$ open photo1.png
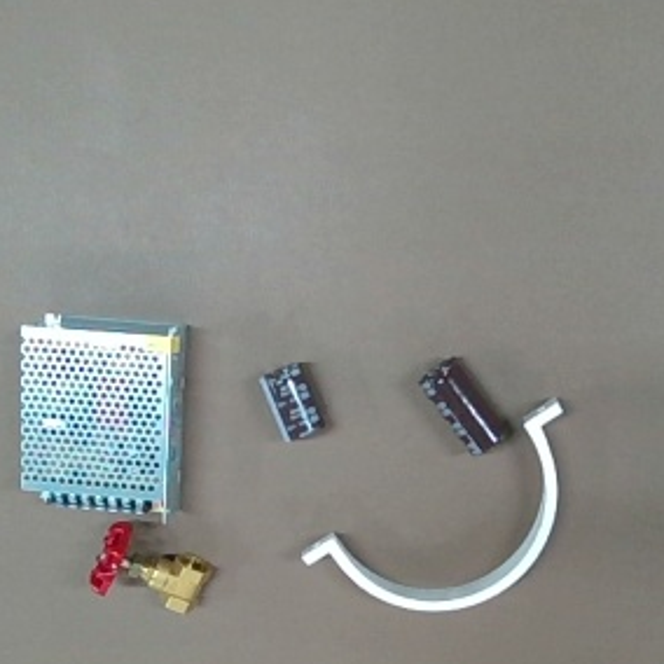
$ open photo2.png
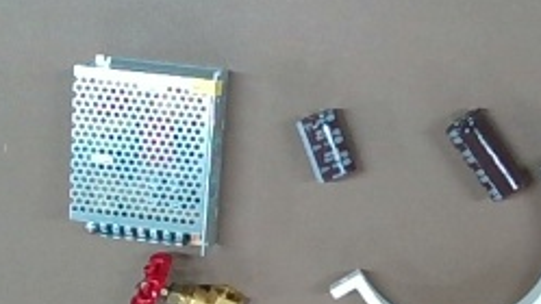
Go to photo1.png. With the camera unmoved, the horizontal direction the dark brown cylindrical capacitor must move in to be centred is left.
